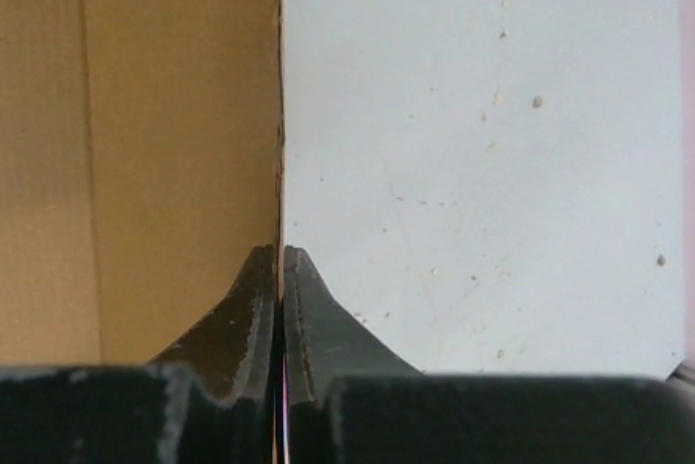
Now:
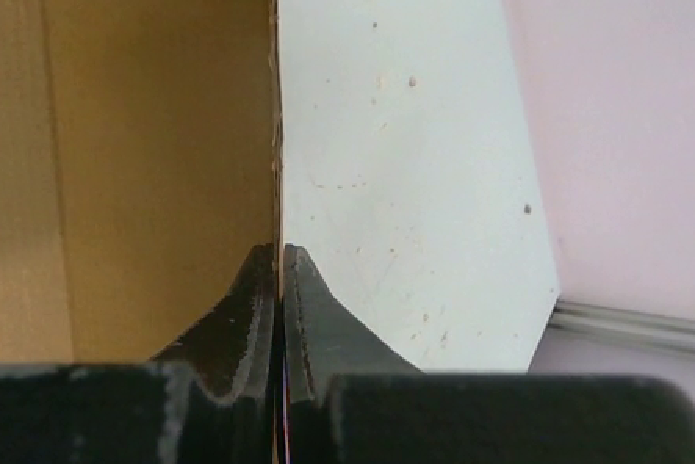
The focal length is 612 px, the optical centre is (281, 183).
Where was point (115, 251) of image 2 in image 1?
[139, 239]
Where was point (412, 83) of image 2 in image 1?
[537, 103]
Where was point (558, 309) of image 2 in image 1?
[678, 375]
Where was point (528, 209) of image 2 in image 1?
[662, 260]
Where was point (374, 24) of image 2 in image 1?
[502, 34]
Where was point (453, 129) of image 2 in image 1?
[580, 159]
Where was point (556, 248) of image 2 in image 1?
[691, 309]
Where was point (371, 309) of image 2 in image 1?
[436, 333]
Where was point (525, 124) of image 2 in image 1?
[680, 165]
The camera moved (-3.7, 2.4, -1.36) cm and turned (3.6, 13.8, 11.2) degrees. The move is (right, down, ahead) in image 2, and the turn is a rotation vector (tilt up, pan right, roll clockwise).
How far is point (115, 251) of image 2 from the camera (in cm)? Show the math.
In image 1: (139, 239)
Lens distortion: small
Without the rotation = (139, 239) rotated by (-3.6, -13.8, -11.2) degrees = (-11, 329)
Shift in x = -11 - 115 = -126 px
Pixels from centre = -11 - 281 = -292 px
Depth = (focal length × move right - pixels from centre × move ahead) / shift = (612 × (-3.7) - (-292) × (-1.36)) / (-126) = (-2264.4 - 397.12) / (-126) = -2661.52 / (-126) = 21.1 cm
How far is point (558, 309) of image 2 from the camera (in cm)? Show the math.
In image 1: (678, 375)
Lens distortion: too large to triangulate
Estimated depth ≈ 72.5 cm
